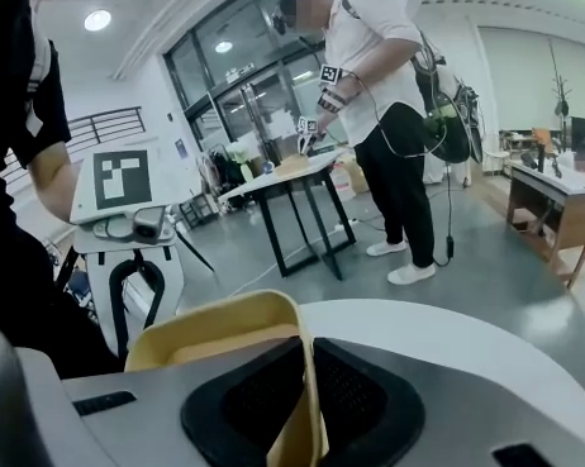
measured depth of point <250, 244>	7.6 feet
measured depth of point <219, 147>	13.0 feet
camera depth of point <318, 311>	0.8 feet
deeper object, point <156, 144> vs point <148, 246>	point <156, 144>
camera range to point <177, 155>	13.6 feet
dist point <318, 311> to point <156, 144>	18.0 feet
